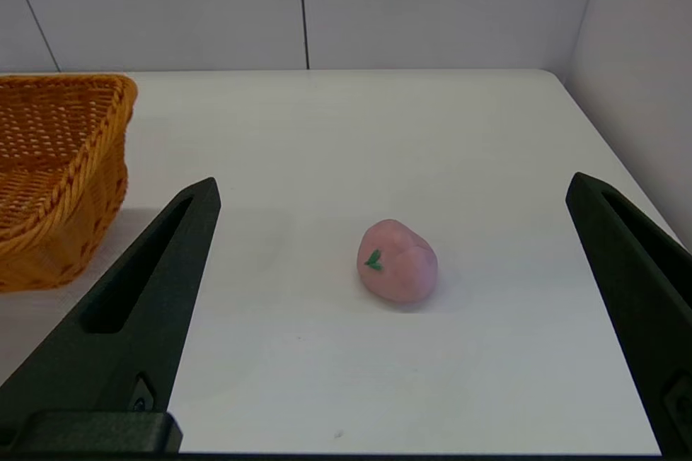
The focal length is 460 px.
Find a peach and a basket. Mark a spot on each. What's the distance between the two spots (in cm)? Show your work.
Peach: at (398, 261), depth ≈ 33.2 cm
Basket: at (3, 186), depth ≈ 44.1 cm
Gap in the image plane ≈ 37.6 cm
Depth gap = 44.1 − 33.2 = 10.9 cm
Straight-line distance = √(gap in the image plane² + depth gap²) = √(37.6² + 10.9²) = 39.1 cm
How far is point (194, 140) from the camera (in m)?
0.56
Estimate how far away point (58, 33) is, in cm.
70.9
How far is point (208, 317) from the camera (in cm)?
35.1
